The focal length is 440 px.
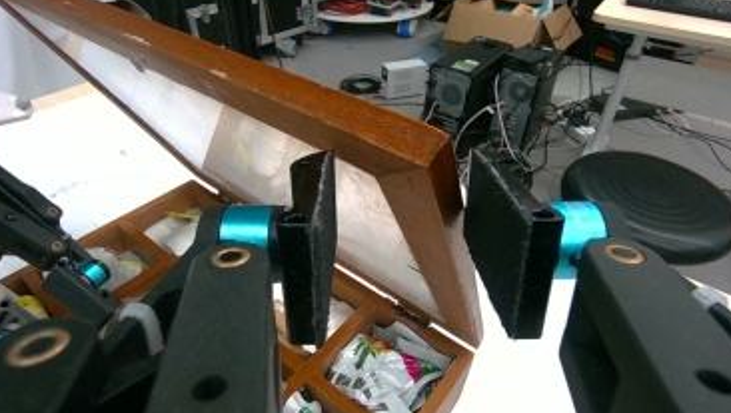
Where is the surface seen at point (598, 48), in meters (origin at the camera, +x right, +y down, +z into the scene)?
(1.323, -0.898, 2.458)

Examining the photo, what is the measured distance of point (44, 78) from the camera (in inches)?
56.94

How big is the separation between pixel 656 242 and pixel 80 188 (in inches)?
33.00

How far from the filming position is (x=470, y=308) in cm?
17.5

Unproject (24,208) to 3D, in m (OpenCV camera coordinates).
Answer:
(-0.183, 0.001, 0.232)

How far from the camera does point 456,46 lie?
262.8 centimetres

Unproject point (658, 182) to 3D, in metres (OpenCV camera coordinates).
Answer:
(0.573, -0.047, 0.843)

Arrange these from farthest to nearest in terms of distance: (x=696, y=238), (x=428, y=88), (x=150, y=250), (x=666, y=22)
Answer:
(x=428, y=88)
(x=666, y=22)
(x=696, y=238)
(x=150, y=250)

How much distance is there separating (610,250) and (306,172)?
0.208 ft

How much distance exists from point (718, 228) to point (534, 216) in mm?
888

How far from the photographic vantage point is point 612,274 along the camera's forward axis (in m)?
0.07

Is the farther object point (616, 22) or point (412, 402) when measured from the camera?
point (616, 22)

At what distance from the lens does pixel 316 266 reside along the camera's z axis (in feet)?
0.27

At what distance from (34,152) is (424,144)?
534 mm

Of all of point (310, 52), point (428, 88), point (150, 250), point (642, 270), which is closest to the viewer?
point (642, 270)

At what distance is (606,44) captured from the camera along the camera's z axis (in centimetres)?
241.9

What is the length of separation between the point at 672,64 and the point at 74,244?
171.5 cm

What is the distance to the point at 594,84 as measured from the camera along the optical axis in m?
2.25

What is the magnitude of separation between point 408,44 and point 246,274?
9.487 feet

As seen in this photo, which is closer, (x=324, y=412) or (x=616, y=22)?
(x=324, y=412)

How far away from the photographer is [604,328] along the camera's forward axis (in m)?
0.07

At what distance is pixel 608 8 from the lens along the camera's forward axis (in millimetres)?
1091

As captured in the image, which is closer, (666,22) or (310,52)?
(666,22)
